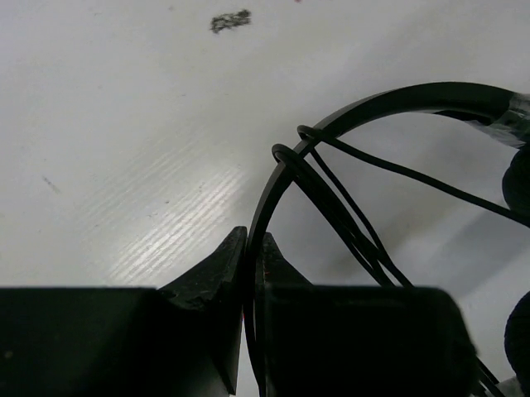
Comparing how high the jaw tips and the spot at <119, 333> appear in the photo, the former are higher.
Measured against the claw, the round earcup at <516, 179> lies right.
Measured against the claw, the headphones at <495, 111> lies right.
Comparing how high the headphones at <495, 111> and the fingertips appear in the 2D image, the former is higher.
